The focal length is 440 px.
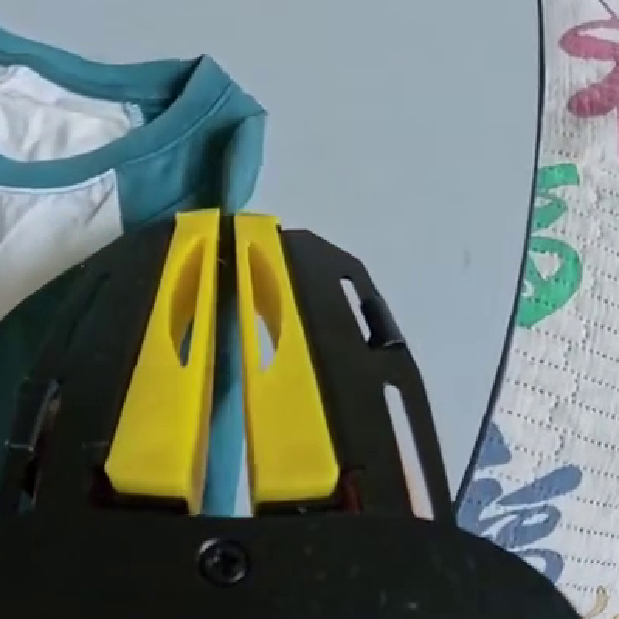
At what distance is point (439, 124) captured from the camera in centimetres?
27.1

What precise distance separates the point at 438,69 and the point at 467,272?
0.504ft

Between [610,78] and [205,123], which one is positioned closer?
[205,123]

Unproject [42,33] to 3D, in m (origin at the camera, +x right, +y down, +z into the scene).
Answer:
(-0.204, -0.212, 0.255)

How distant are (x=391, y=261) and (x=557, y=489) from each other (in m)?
0.166

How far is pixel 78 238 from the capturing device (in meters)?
0.220

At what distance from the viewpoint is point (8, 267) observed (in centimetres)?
21.1

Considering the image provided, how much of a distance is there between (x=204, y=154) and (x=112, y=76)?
0.323 ft

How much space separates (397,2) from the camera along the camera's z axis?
301mm

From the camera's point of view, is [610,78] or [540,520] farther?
[610,78]

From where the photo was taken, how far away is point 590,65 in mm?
317

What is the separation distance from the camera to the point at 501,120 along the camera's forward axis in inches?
10.93

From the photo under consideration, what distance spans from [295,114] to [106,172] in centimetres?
12.3

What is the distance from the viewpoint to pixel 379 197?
25.1cm

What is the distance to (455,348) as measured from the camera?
23.4 centimetres

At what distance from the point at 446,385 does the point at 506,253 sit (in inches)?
3.43

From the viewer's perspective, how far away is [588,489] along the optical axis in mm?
233

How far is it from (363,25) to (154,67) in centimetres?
16.2

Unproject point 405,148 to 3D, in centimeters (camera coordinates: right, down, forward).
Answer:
(6.3, -9.8, 26.2)

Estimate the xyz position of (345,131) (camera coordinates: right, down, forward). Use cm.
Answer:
(2.5, -10.9, 26.0)
